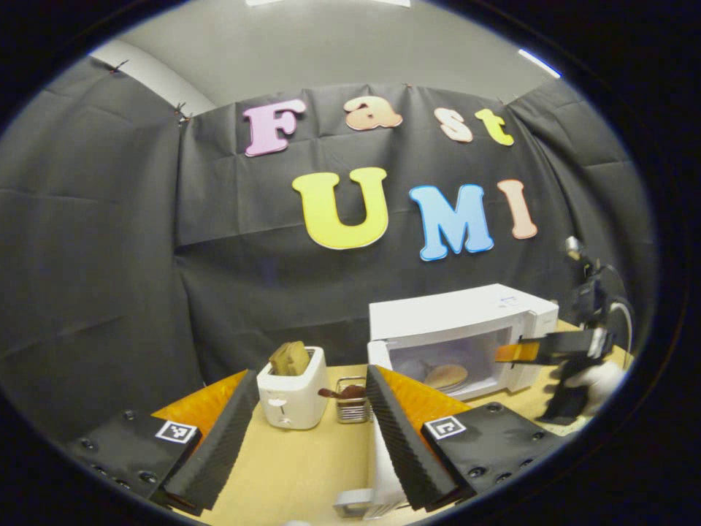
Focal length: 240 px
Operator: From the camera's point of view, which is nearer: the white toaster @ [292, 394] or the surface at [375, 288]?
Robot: Going with the white toaster @ [292, 394].
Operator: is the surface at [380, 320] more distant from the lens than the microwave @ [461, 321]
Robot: Yes
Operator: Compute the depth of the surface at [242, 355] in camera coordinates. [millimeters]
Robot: Around 713 millimeters.
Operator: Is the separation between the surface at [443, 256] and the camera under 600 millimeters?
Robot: No
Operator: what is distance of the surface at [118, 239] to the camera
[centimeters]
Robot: Maybe 43.8 centimeters.
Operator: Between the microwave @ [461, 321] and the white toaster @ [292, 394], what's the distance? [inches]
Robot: My estimate is 14.8 inches.
